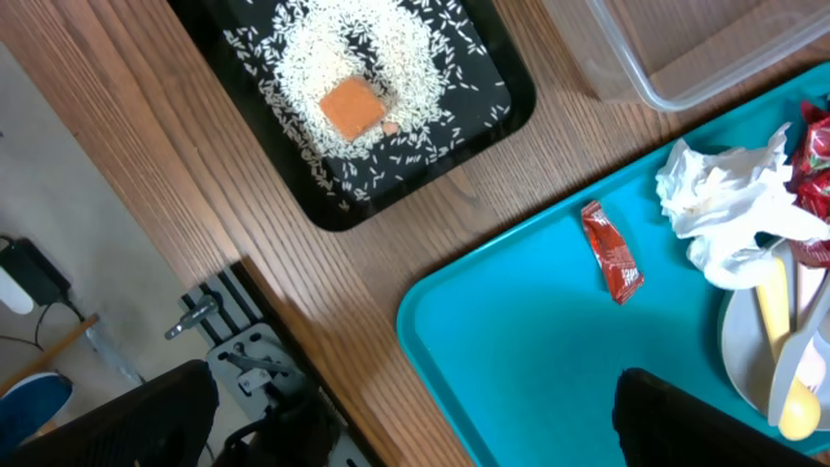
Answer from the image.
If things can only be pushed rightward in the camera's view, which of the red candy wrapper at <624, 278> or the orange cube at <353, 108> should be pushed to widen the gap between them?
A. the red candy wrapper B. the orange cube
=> A. the red candy wrapper
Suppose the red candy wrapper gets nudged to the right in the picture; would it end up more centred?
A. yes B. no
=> B. no
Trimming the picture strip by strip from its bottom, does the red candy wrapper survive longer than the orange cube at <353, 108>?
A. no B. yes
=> A. no
